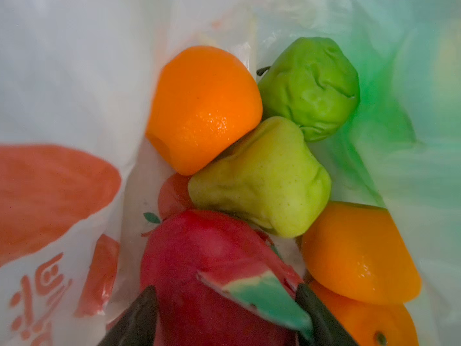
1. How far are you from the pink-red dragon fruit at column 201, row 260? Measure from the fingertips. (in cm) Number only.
2.0
